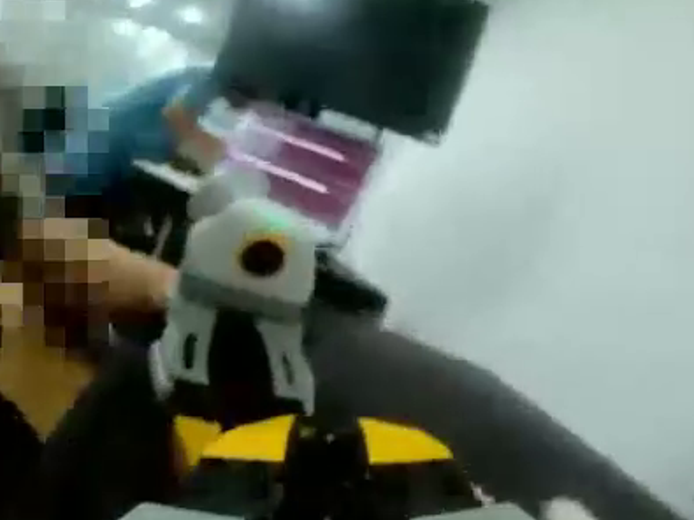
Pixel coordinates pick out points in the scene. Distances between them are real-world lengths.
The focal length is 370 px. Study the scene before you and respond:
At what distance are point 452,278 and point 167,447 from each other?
1.038 m

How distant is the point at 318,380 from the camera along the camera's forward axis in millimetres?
344

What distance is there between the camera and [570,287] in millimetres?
692

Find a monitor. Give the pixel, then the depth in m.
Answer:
(354,57), 0.738 m

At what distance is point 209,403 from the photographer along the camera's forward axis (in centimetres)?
15.6

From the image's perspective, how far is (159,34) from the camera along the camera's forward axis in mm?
2119

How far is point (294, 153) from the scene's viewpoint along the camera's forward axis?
32.31 inches

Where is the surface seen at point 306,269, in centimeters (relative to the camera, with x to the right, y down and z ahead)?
(-2.3, 0.6, 21.1)

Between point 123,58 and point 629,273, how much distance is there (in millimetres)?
2996

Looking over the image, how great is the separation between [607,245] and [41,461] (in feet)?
2.809

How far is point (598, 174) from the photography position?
0.699 metres

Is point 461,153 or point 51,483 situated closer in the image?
point 51,483

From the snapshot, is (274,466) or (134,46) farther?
(134,46)

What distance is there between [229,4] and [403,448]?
3.078 m

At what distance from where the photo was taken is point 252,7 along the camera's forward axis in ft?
2.671

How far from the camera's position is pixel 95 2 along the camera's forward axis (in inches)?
69.60

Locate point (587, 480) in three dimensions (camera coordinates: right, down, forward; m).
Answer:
(0.298, 0.271, 0.325)

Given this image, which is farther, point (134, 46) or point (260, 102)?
point (134, 46)
